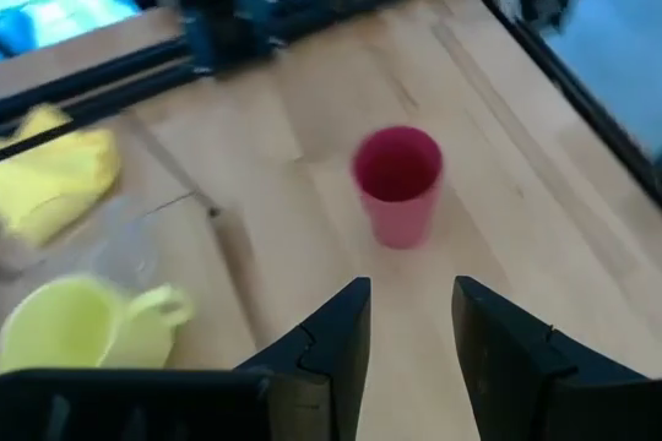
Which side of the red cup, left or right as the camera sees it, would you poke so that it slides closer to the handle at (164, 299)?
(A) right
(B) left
A
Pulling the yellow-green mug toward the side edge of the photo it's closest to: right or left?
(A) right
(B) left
B
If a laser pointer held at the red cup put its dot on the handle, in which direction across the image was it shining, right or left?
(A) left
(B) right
A
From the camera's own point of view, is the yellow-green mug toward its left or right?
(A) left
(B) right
A
